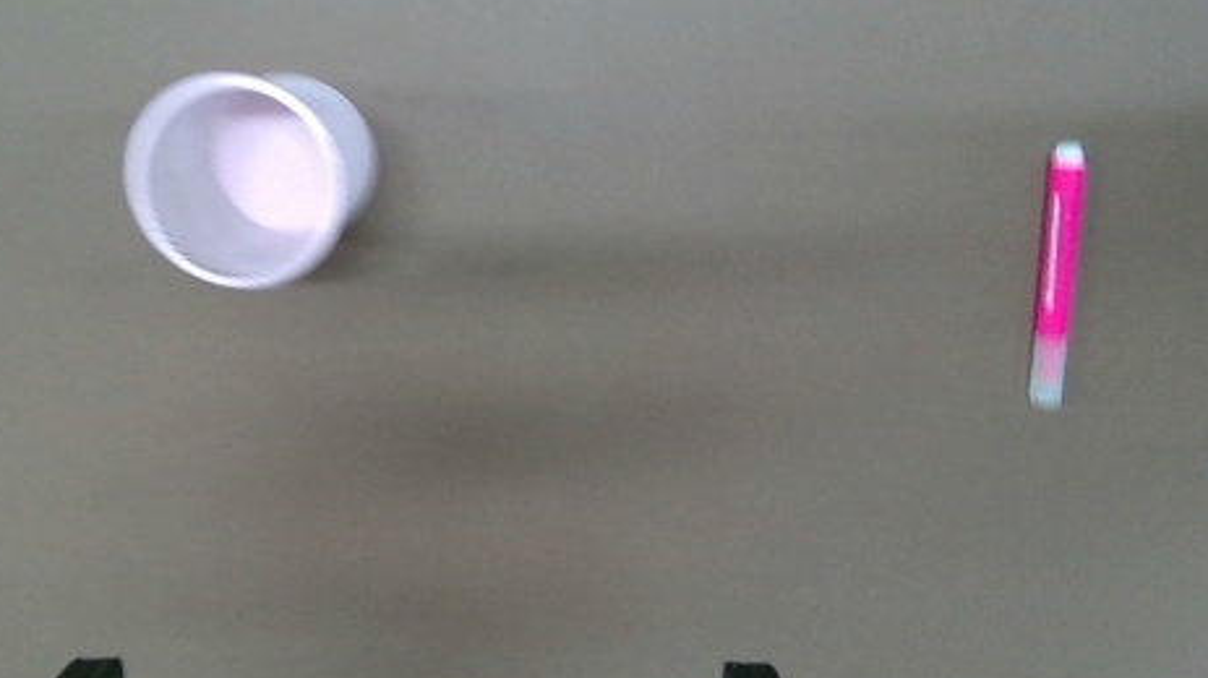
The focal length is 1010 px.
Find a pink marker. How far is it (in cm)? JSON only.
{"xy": [1060, 269], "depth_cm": 49.7}
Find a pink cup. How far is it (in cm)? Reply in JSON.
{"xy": [246, 181], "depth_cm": 50.6}
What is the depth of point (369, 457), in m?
0.550
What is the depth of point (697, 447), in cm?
53.8
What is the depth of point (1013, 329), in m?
0.513
